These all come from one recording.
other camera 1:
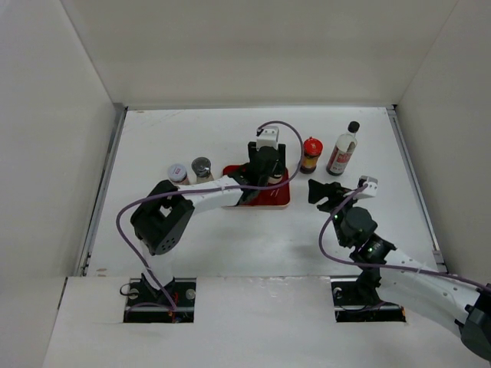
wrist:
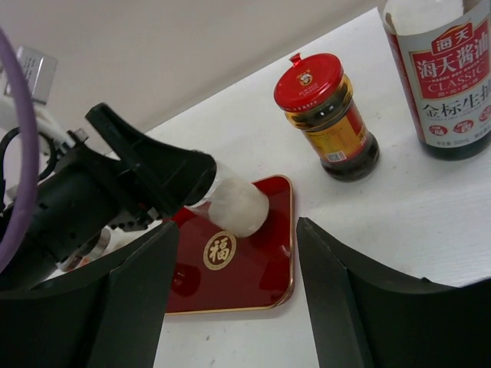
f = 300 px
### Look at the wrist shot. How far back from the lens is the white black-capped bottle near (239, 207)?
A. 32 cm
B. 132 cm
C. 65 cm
A

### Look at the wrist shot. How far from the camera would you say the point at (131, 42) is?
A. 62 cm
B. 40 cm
A

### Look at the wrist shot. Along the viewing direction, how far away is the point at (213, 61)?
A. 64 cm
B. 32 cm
A

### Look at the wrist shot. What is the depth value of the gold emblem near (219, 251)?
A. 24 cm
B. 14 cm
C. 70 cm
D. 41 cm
D

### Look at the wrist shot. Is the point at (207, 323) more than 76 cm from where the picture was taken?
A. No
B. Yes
A

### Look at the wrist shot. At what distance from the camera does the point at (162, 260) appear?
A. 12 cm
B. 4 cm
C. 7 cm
A

